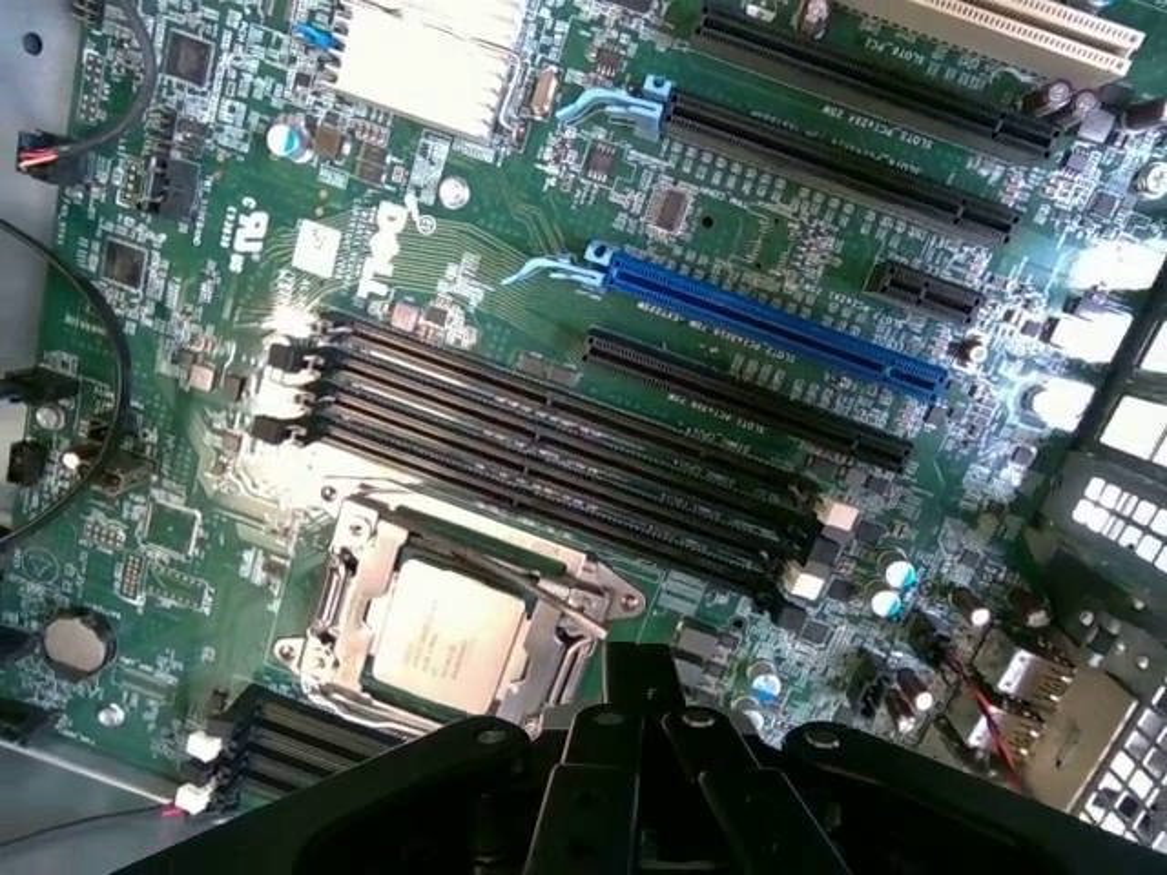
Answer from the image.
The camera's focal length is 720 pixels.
The way the cpu must go, vertically in the frame, to land at the green motherboard at x=217, y=367 is up.
To reach the cpu, the green motherboard at x=217, y=367 would have to move horizontally in the image, toward the right.
